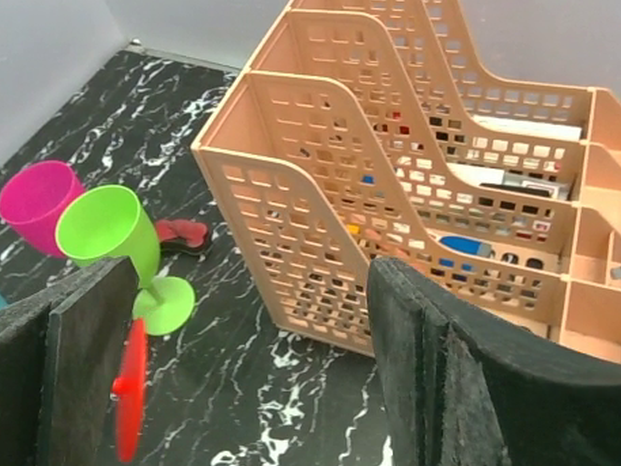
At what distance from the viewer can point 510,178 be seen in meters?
0.593

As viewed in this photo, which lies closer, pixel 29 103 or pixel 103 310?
pixel 103 310

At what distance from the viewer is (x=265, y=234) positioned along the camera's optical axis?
0.414 meters

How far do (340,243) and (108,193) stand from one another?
9.84 inches

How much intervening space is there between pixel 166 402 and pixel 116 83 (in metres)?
0.578

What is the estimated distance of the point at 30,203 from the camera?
21.33 inches

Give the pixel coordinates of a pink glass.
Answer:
(40, 201)

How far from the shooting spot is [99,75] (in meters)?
0.905

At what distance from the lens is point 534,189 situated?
55.9 centimetres

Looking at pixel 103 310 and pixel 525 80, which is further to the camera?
pixel 525 80

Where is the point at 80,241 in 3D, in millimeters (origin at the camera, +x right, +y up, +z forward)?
(-219, -8, 496)

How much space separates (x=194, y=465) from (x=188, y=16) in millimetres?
667

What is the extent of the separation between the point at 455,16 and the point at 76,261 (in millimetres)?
449

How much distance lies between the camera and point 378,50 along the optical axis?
43.1 cm

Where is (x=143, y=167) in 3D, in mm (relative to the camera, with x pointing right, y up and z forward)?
(-239, 93, 747)

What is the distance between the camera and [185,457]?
50.6 cm

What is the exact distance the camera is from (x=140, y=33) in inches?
36.69

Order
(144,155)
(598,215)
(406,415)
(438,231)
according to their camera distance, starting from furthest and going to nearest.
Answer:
(144,155) > (438,231) > (598,215) > (406,415)
